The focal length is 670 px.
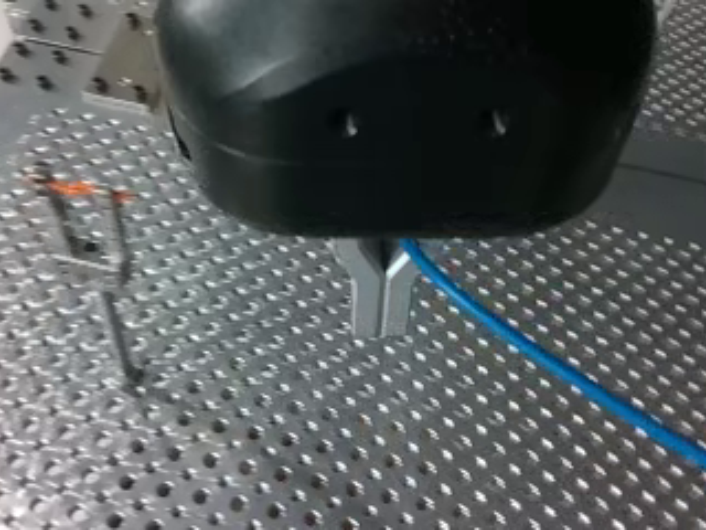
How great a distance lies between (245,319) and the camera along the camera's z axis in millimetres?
418

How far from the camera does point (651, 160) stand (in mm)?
561

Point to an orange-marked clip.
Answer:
(73, 188)

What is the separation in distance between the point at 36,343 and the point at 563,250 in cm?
35.8

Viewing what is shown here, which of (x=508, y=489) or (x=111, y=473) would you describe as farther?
(x=508, y=489)

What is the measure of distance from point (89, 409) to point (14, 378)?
4.7 centimetres

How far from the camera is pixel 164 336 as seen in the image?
1.320ft

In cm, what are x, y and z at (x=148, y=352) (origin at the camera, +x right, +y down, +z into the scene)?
(-12.2, 5.2, 39.5)

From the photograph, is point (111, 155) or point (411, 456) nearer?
point (411, 456)

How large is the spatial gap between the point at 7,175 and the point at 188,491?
0.829 feet

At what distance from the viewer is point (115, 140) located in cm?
48.4

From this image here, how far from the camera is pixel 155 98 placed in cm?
50.9

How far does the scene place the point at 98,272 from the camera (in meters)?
0.287

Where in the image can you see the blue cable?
[576,378]

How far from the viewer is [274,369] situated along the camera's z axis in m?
0.403

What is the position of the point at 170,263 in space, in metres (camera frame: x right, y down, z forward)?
(-0.119, -0.001, 0.433)

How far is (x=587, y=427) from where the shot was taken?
0.413 meters

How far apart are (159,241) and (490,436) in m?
0.244

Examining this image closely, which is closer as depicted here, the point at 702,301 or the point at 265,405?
the point at 265,405
